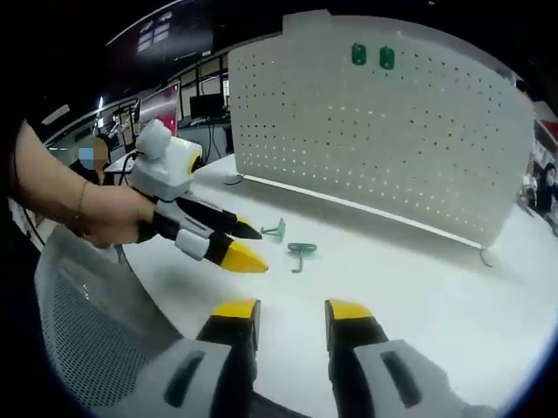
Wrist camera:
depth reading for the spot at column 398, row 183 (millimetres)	308
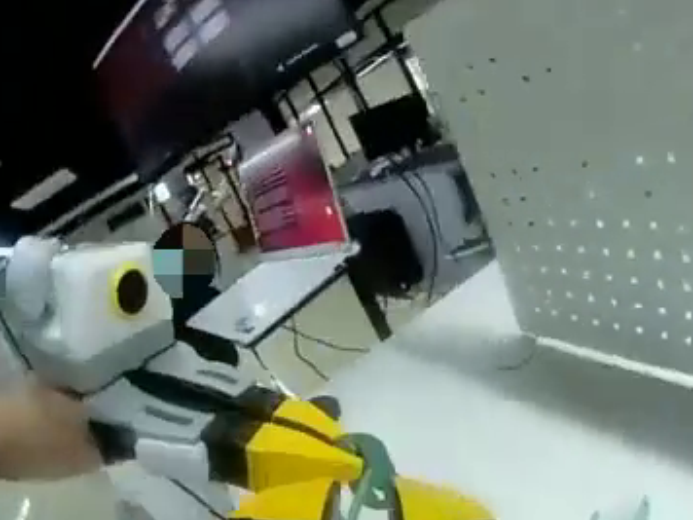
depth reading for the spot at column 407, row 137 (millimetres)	2865
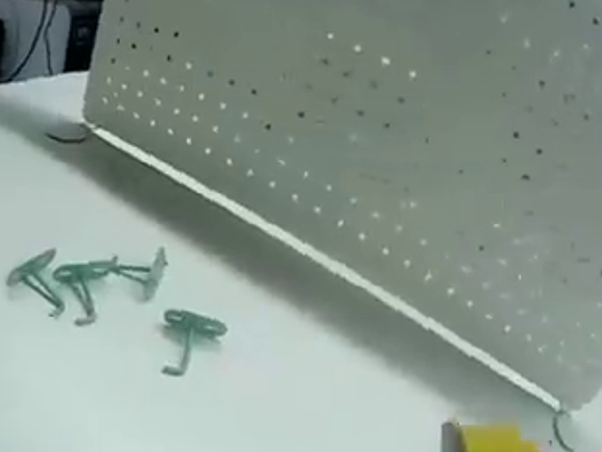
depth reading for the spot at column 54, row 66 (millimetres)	1845
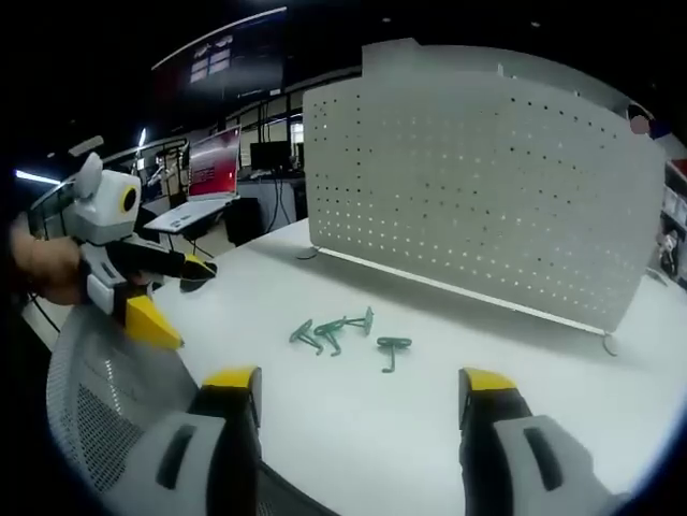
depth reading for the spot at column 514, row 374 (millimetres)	212
